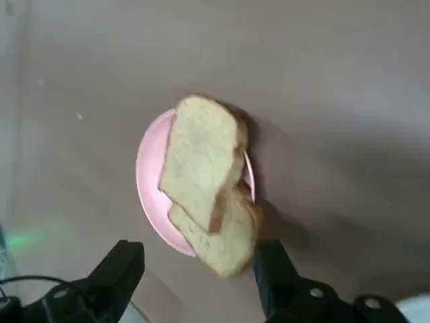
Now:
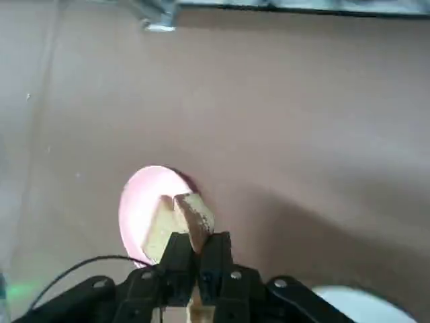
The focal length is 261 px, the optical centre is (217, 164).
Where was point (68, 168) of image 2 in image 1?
[66, 105]
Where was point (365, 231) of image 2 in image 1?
out of view
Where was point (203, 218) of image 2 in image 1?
moved
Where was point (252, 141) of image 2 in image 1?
[350, 77]
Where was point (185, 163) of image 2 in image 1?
[234, 105]
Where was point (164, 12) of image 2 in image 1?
out of view
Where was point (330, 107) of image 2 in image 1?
out of view
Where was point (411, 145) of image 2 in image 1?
out of view
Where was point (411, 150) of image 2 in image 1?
out of view
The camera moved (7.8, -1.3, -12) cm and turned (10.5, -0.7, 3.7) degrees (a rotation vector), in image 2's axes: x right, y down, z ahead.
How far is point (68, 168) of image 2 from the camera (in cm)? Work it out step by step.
In image 1: (66, 105)
Lens distortion: small
With the camera's turn undone = (66, 105) rotated by (-10.5, 0.7, -3.7) degrees = (71, 163)
Parallax in y = 163 - 168 = -5 px, too small to triangulate
Depth by eye ≈ 68.3 cm
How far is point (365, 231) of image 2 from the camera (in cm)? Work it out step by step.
In image 1: out of view, so can't triangulate
Depth by eye ≈ 29.9 cm
